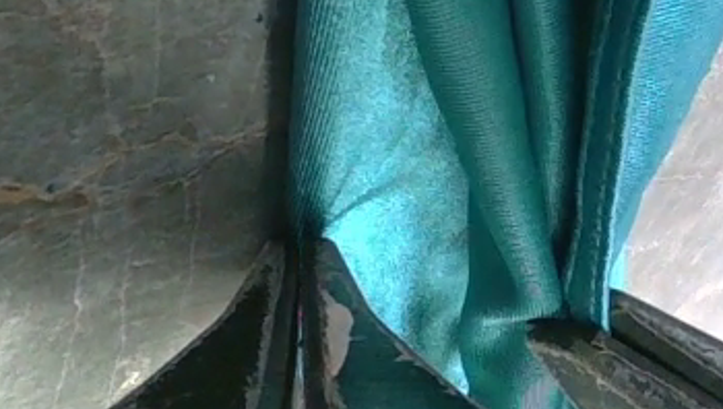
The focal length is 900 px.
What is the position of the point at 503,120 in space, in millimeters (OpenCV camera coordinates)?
(19, -12, 123)

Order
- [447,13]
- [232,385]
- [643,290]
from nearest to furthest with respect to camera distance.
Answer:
1. [232,385]
2. [447,13]
3. [643,290]

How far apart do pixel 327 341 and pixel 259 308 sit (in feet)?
0.047

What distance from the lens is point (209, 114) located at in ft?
0.379

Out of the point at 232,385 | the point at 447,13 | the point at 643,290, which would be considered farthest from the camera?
the point at 643,290

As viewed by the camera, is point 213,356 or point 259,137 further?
point 259,137

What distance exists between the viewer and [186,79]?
109 mm

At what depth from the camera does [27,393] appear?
0.410 ft

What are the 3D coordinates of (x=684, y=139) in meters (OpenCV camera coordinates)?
(0.098, -0.020, 0.278)

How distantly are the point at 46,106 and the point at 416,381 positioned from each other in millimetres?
49

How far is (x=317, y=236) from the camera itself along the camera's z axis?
14.0cm

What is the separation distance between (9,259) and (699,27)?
93mm

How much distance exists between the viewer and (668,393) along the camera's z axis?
0.125 meters

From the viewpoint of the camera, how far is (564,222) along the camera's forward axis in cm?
12.8

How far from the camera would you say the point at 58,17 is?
8.9 centimetres

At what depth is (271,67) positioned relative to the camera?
4.66 inches

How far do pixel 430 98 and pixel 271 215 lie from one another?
0.031m

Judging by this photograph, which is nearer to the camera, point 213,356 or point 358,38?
point 213,356

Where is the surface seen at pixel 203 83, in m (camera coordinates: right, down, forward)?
(-0.020, -0.015, 0.111)

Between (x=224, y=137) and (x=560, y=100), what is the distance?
4.5 centimetres

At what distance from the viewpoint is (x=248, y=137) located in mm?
124

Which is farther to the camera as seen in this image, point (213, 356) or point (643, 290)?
point (643, 290)

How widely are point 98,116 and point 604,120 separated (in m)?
0.064
